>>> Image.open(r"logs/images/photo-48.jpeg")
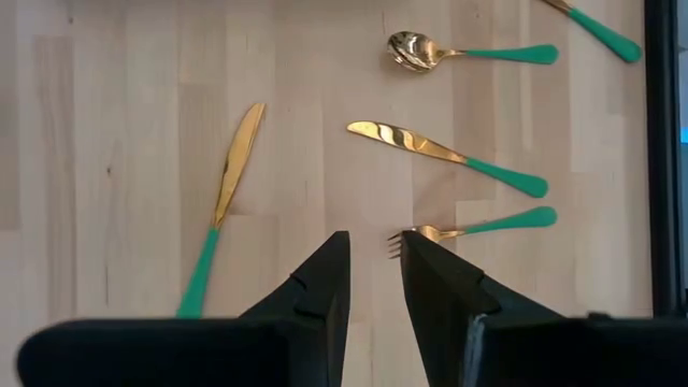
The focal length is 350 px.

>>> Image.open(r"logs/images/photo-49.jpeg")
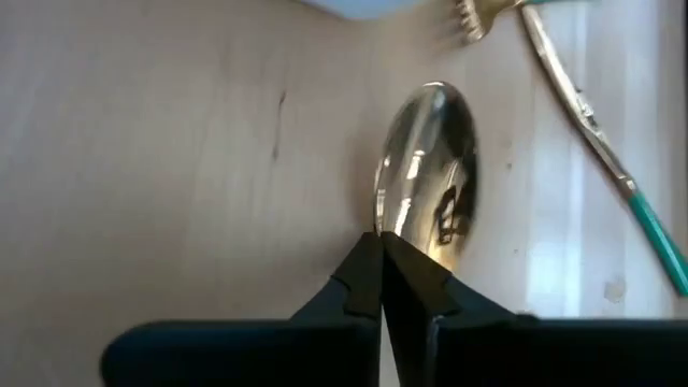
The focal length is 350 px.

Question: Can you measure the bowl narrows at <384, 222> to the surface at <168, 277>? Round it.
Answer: roughly 6 cm

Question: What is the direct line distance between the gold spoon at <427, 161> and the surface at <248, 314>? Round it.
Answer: roughly 7 cm

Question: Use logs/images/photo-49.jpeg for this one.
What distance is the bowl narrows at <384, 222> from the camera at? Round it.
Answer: roughly 11 cm

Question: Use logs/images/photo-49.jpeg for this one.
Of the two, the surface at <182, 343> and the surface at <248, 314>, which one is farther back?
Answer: the surface at <248, 314>

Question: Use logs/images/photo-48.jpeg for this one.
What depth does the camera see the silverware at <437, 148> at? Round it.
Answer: roughly 37 cm

